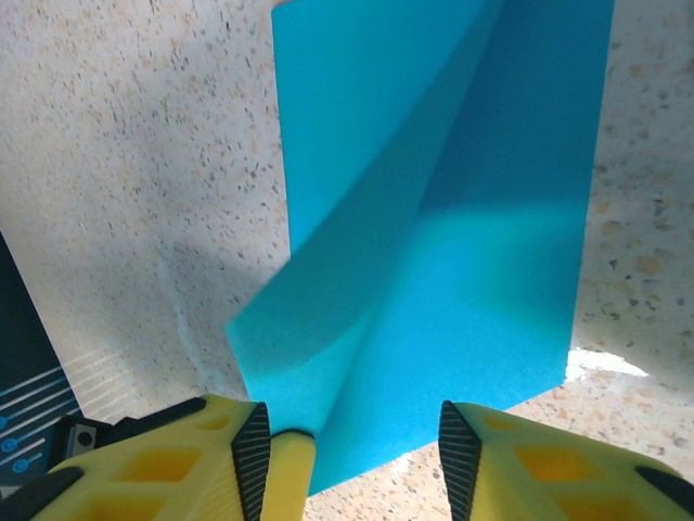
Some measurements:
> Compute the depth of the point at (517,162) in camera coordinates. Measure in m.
0.096 m
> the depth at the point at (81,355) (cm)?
48.6 cm
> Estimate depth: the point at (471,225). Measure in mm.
109 mm
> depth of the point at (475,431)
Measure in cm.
7.3 cm
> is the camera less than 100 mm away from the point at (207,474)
yes
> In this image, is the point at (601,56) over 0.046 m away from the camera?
yes
